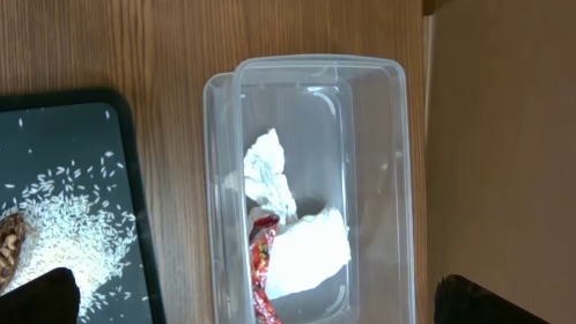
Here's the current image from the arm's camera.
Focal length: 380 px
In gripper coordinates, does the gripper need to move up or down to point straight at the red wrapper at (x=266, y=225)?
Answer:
Down.
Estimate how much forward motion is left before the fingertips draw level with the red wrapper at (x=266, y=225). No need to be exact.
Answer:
24 cm.
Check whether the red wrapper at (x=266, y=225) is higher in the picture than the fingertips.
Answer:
Yes.
